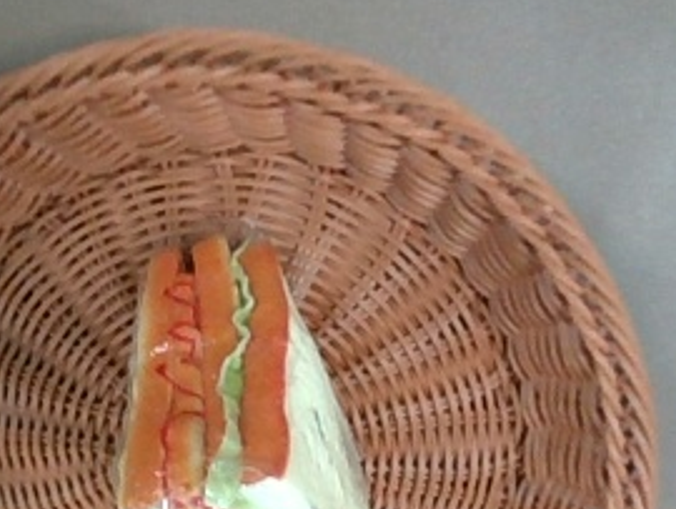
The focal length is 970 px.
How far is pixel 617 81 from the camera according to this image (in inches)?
13.86

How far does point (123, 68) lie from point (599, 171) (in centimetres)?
17.2

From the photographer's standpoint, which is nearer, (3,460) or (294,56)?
(294,56)

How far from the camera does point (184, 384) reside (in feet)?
0.89

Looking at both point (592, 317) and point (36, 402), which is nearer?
point (592, 317)

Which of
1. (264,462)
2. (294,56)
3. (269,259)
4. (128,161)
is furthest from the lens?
(128,161)

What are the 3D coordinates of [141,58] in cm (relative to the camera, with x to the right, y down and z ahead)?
(-6.0, -5.9, 29.8)

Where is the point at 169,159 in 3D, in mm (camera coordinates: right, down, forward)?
(-60, -33, 345)

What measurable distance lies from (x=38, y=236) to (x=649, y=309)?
0.23 metres

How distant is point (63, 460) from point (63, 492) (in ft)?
0.04

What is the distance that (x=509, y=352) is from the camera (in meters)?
0.35

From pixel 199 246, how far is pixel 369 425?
9.0 cm

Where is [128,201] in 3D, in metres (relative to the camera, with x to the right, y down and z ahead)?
(-0.075, -0.019, 0.347)

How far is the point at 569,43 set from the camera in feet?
1.15

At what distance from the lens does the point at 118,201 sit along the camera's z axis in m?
0.35

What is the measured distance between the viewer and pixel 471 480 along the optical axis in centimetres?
35.5

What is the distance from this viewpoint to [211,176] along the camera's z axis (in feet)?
1.13

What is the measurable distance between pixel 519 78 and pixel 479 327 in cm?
8.9

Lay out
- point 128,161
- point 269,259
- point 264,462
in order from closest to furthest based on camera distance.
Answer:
1. point 264,462
2. point 269,259
3. point 128,161

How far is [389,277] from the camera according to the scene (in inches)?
13.68

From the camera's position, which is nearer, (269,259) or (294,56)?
(294,56)

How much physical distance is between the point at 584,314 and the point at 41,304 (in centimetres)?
19.1

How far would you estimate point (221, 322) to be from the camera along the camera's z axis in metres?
0.29
